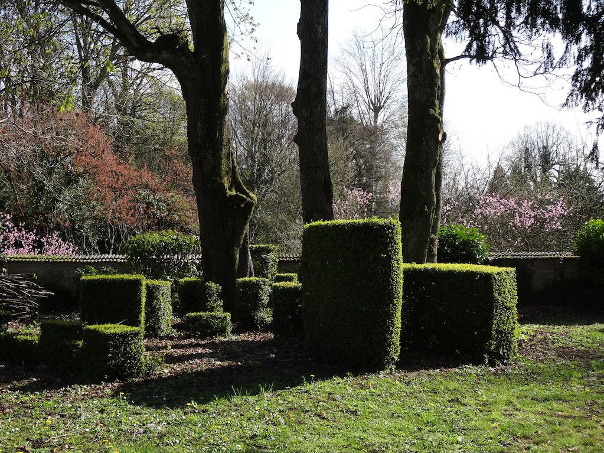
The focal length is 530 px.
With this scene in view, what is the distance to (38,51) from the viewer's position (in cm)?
1185

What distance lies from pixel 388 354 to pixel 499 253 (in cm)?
864

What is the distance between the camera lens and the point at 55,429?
14.3 feet

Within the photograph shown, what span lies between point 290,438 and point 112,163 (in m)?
14.8

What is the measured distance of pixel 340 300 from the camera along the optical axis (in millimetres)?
6321

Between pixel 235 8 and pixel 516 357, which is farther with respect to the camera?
pixel 235 8

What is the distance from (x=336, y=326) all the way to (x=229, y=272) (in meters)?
3.57

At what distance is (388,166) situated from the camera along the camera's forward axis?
27407mm

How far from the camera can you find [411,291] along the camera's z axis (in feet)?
23.4

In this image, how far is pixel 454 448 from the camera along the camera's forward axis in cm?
405

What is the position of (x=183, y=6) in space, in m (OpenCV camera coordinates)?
(-3.65, -6.78, 16.24)

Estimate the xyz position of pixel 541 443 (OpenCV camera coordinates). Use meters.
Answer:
(1.92, 1.74, 4.23)

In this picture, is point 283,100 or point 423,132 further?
point 283,100

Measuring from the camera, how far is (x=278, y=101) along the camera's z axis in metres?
23.7

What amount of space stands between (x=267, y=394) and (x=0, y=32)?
29.6 ft

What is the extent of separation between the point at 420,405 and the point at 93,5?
28.5 feet

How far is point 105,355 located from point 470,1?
882cm

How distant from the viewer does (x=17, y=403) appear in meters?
5.01

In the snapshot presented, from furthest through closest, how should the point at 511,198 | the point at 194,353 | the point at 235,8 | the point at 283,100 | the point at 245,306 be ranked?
the point at 283,100
the point at 511,198
the point at 235,8
the point at 245,306
the point at 194,353

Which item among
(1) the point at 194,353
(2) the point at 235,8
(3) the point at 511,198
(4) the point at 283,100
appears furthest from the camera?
(4) the point at 283,100

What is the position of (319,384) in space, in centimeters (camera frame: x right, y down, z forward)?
(19, 166, 555)

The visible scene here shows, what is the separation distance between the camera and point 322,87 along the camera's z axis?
373 inches

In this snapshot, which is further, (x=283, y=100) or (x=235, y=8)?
(x=283, y=100)
